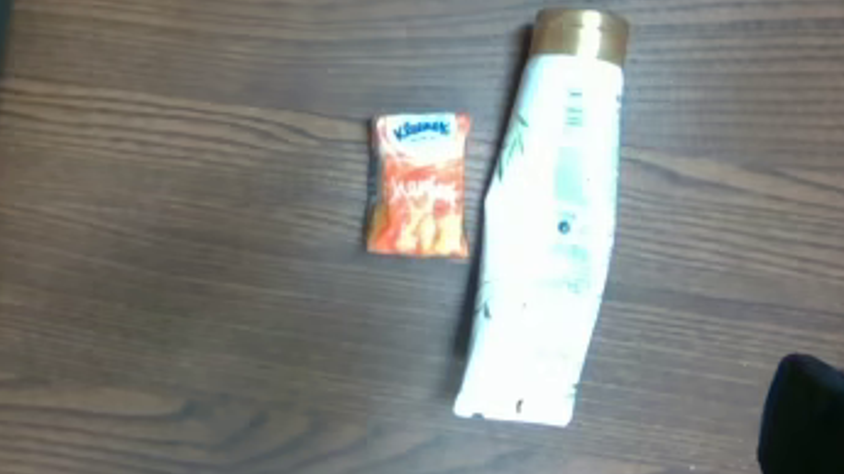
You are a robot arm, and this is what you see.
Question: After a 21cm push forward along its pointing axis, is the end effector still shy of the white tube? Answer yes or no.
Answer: yes

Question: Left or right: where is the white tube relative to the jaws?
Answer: right

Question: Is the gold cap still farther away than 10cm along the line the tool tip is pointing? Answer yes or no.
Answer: yes

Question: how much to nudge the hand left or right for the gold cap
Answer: 12.6cm to the right

